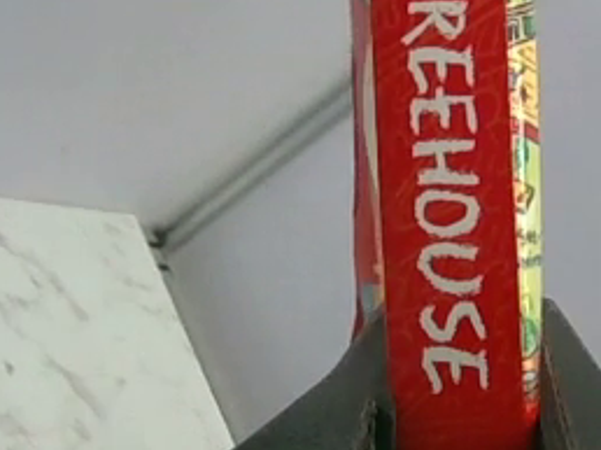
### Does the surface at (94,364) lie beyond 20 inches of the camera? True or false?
true

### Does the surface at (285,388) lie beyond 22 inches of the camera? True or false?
true

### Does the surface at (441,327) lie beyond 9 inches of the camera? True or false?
false

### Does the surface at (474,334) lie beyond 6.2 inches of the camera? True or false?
false

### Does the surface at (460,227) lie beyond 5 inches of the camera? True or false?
false

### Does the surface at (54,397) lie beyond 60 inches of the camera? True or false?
false

